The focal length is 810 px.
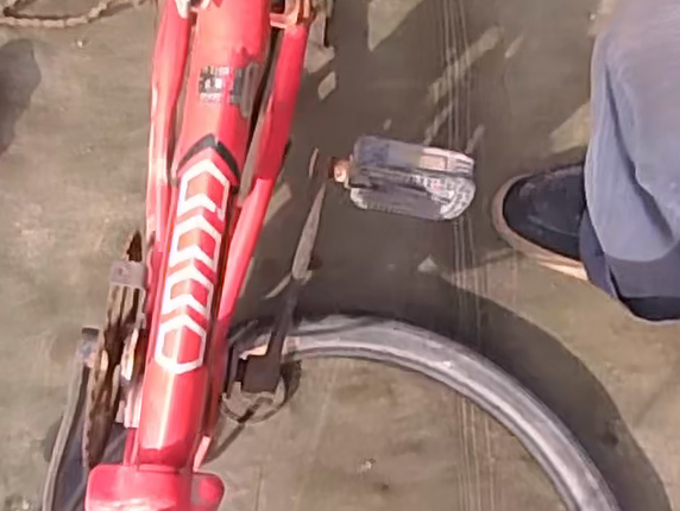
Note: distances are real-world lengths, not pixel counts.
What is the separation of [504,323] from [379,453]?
0.526 ft

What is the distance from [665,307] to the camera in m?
0.662

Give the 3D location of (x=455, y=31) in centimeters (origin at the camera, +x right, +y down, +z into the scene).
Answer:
(11.7, -22.9, 83.0)

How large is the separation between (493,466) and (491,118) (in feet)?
1.096

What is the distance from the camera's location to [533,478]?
68.2 cm

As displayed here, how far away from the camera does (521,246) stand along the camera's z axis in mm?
747

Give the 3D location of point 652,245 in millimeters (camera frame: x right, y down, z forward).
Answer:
(217, -7, 583)

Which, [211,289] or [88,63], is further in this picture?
[88,63]

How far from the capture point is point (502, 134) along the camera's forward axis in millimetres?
799

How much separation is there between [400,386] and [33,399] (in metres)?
0.308

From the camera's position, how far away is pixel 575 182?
0.740 meters

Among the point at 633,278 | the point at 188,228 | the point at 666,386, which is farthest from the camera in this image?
the point at 666,386

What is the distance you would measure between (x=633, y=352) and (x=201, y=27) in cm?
50.6

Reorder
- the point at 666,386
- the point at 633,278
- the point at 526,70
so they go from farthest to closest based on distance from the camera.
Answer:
the point at 526,70 → the point at 666,386 → the point at 633,278

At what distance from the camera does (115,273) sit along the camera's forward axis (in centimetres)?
48.9

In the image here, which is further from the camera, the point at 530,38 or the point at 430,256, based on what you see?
the point at 530,38

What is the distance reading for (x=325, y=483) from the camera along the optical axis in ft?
2.172

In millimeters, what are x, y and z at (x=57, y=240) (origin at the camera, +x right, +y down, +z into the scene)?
(-254, -13, 707)

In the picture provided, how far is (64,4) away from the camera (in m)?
0.798

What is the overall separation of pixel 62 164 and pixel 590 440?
52.8 centimetres

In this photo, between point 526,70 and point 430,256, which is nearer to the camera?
point 430,256

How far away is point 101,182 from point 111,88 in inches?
4.32

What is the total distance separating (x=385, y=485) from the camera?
667 millimetres
